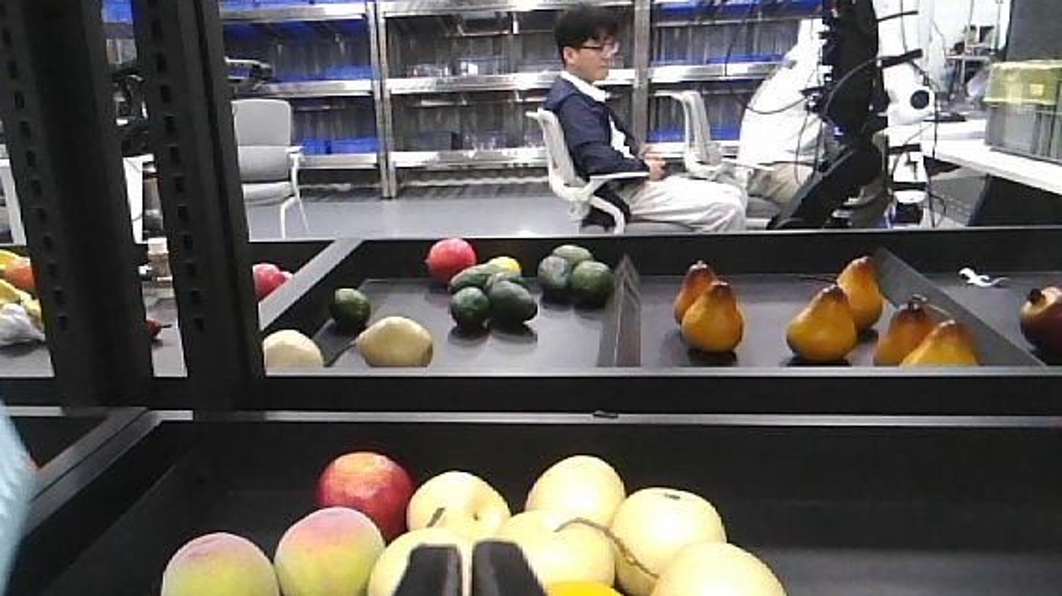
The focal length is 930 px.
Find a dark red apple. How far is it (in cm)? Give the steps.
Pixel: (1044, 310)
Opposite edges: (1041, 289), (1041, 347)
Size in the image = 347 − 289 = 58 px
Physical size ≈ 6.8 cm
Depth = focal length × physical size / size in the image = 930 × 6.8 / 58 = 109.0 cm
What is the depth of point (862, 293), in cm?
116.8
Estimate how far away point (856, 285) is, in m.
1.173
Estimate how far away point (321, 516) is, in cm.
65.3
